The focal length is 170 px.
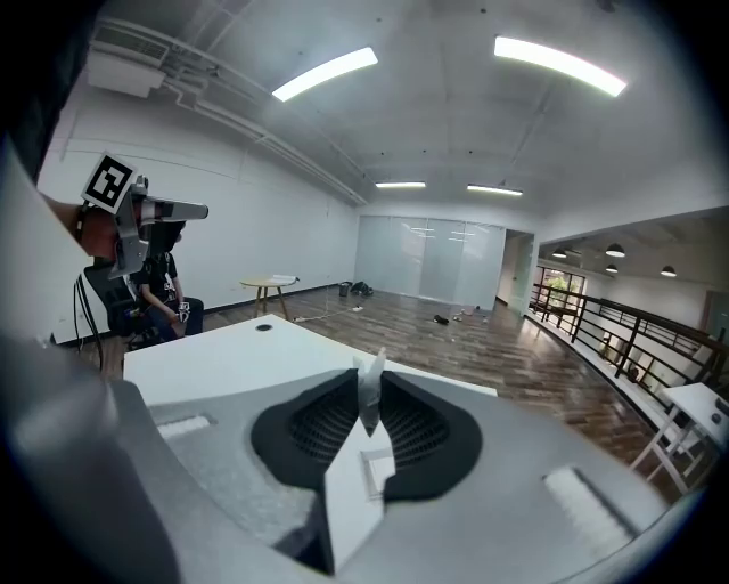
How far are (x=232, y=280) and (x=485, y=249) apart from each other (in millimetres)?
5314

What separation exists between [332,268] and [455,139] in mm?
4005

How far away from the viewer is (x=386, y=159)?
342.0 cm

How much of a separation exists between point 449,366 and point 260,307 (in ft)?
9.335

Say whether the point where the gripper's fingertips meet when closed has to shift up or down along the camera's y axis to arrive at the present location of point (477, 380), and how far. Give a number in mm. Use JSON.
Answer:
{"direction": "down", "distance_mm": 782}

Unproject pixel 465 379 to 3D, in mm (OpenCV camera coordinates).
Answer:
(878, 815, 1405)

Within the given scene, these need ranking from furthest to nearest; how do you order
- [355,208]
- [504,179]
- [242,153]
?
[355,208]
[504,179]
[242,153]

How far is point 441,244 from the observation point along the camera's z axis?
13.837 feet

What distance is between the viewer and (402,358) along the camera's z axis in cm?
171.5

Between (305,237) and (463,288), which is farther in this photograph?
(463,288)

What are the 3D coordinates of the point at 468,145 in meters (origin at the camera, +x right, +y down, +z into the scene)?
(1.902, -2.869, 2.511)

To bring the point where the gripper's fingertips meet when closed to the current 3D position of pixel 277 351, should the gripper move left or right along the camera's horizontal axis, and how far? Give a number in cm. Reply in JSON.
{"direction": "left", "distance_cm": 25.8}

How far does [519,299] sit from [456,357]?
3.650 meters

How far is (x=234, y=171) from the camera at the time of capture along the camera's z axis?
1823 mm

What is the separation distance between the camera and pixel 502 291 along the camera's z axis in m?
4.774

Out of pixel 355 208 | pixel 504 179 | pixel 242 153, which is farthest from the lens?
pixel 355 208

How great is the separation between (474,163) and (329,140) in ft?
9.355

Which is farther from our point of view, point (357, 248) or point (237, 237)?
point (357, 248)

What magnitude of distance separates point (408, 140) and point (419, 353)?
3858mm

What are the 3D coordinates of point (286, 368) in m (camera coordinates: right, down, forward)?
(-0.209, 0.190, 0.382)

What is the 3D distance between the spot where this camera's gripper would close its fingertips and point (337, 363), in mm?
370

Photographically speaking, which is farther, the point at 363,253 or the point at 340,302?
the point at 363,253

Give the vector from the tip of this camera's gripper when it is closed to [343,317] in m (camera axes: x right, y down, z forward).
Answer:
(-0.430, 0.347, 2.559)

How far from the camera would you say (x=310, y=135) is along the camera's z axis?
2499 mm

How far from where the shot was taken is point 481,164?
271.6 centimetres

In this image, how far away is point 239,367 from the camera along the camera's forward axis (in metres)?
0.340

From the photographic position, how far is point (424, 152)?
3071 millimetres
